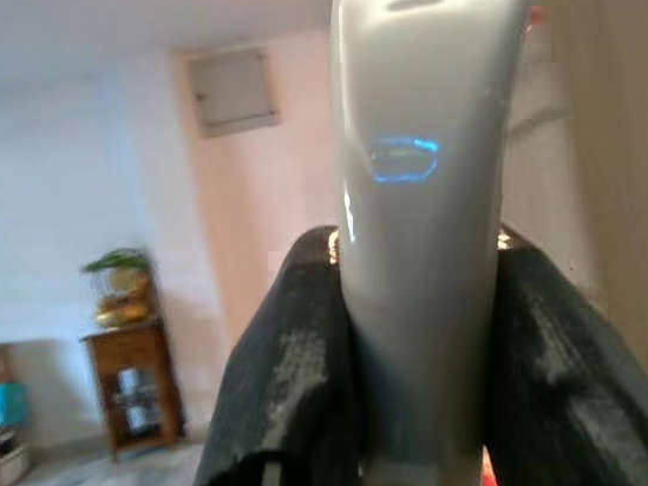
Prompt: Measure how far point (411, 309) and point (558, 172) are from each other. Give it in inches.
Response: 38.2 in

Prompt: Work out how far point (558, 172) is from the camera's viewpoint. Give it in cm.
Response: 90.9 cm

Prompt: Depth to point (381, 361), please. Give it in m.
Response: 0.064 m

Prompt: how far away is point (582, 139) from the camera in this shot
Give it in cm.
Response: 78.6 cm

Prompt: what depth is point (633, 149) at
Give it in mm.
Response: 767 mm

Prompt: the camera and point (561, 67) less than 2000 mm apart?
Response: Yes

